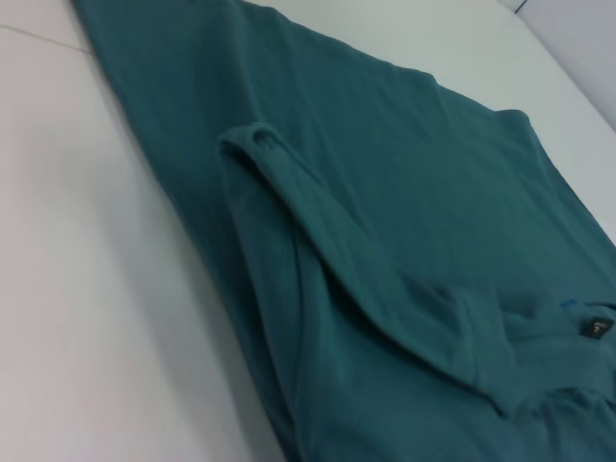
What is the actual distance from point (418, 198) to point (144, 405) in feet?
0.874

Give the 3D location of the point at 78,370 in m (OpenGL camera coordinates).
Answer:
(-0.076, -0.046, -0.201)

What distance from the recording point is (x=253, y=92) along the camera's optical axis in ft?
1.178

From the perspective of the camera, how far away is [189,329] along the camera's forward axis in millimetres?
237

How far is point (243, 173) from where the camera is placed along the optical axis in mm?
234

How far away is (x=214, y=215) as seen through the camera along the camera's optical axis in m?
0.284

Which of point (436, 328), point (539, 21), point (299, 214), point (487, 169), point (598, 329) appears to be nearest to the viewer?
point (299, 214)

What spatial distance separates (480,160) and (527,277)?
14.3 centimetres

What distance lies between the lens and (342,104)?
448mm

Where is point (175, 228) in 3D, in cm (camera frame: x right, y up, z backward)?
(-5.8, 0.3, -26.9)

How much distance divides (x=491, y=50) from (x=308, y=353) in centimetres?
74.3

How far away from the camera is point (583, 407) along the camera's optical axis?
352 mm

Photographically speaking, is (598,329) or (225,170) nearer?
(225,170)

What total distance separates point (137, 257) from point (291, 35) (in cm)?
29.2

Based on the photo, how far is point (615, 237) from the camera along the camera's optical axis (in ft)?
2.011

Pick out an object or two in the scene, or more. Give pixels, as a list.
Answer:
- shirt (404, 290)

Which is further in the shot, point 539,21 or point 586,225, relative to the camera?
point 539,21

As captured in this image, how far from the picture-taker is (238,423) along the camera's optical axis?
222 mm
